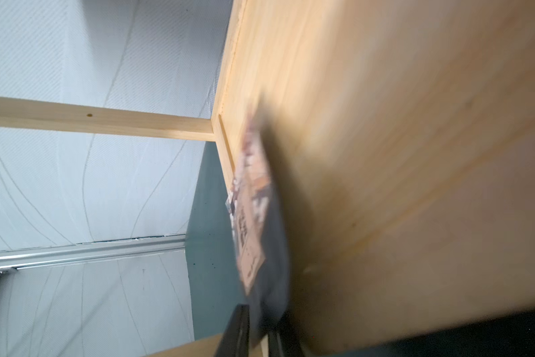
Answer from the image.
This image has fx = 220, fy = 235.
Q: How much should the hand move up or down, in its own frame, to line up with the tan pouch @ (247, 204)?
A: Up by 1.2 in.
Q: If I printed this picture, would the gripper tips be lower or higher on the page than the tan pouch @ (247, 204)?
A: Lower.
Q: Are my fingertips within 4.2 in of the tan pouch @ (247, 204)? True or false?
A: True.
